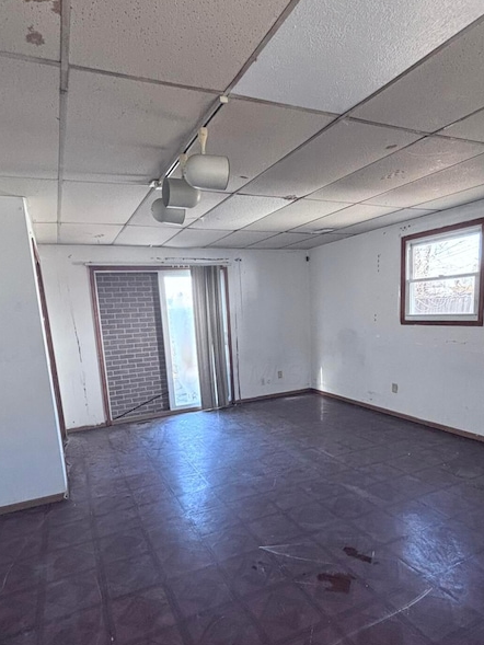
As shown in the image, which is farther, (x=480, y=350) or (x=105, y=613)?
(x=480, y=350)

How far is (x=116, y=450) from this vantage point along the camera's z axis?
398cm

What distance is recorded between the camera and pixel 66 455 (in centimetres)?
389

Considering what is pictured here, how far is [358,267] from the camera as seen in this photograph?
5.31 meters

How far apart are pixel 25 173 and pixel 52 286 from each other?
2502mm

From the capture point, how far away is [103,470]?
3449mm

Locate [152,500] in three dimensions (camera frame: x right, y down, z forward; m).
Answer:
(-0.72, 1.46, 2.82)

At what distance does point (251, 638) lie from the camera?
1.50 meters

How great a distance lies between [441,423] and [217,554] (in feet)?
10.3

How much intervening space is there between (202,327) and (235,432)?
1679mm

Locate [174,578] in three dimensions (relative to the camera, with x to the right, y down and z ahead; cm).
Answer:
(-38, 146, 191)

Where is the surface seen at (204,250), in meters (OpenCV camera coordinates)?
(-0.56, -0.97, 5.56)

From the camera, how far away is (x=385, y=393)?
4.88 metres

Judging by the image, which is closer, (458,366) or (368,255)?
(458,366)

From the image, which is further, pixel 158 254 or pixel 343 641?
pixel 158 254

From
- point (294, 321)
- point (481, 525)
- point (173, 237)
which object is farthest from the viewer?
point (294, 321)

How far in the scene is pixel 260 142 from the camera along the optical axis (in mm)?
2195

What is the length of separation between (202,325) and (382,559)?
393cm

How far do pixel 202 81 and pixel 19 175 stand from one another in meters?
1.50

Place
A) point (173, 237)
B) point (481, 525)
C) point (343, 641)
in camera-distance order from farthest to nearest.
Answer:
point (173, 237) > point (481, 525) > point (343, 641)

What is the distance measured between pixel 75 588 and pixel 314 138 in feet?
9.22

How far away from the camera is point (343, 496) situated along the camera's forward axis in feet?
9.01

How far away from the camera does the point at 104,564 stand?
2056 mm
